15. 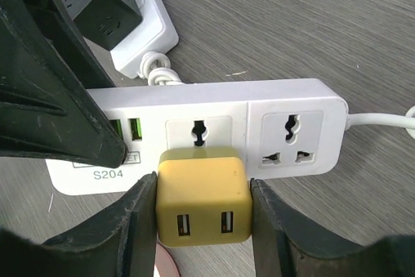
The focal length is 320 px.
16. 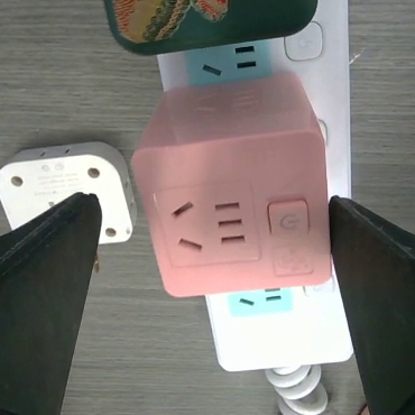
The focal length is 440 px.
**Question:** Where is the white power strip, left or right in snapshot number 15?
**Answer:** right

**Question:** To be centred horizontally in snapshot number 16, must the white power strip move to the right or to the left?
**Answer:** left

